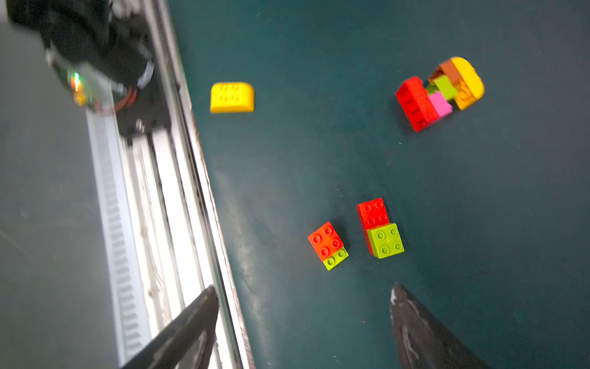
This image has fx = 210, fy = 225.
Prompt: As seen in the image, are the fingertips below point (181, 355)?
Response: No

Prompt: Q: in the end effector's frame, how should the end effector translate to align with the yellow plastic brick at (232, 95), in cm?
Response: Left by 9.9 centimeters; up by 5.8 centimeters

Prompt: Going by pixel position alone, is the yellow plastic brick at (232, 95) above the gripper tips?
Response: Yes

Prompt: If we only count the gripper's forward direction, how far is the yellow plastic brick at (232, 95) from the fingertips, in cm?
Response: 26.1 centimeters

